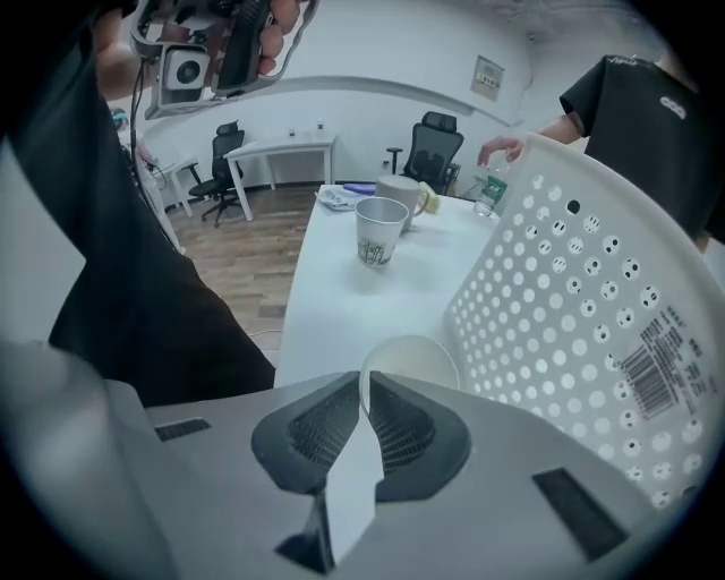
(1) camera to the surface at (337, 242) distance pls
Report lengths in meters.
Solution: 0.297 meters
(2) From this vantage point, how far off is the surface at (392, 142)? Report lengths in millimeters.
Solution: 1935 millimeters
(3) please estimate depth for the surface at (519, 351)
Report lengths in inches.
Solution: 3.9 inches
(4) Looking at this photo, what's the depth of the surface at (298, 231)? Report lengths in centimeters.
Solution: 161.6 centimeters
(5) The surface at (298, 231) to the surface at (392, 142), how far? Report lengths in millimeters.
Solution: 1837 millimeters
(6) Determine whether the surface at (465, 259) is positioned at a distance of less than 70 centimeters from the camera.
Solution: Yep
